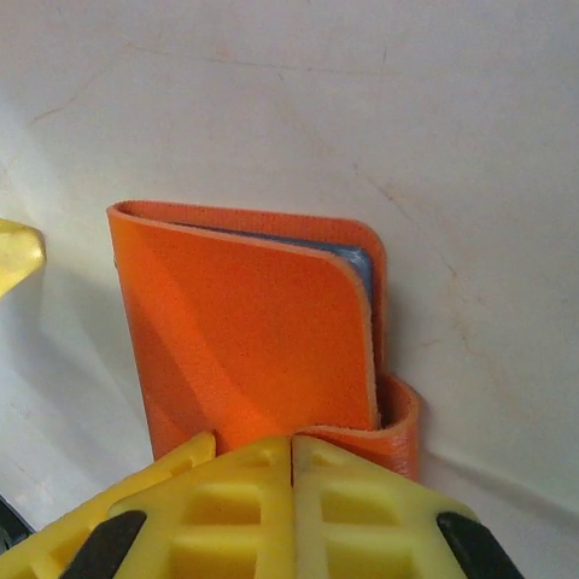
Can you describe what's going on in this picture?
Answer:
Yellow gripper fingers reach in from the bottom edge toward a folded orange leather item that looks like a small wallet or card holder, with something dark bluish tucked inside. It rests on a pale, slightly marked surface. Part of another yellow object shows at the left edge, and something dark peeks in at the lower left corner.
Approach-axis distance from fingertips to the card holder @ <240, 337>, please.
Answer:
0.5 in
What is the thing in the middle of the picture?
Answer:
An orange leather wallet or card holder
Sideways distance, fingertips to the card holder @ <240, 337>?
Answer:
0.4 in to the left
